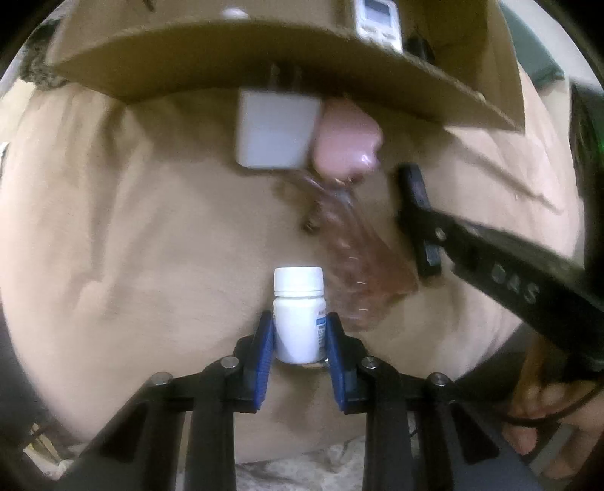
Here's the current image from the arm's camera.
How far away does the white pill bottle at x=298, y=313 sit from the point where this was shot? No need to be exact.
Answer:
105 millimeters
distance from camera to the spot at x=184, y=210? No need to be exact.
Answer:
114 millimeters
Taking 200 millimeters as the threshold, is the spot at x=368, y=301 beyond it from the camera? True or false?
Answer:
false
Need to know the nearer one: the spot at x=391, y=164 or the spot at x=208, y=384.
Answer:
the spot at x=208, y=384
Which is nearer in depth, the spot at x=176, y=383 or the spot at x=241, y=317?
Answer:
the spot at x=176, y=383
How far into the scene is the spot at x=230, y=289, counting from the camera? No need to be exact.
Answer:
119 millimeters
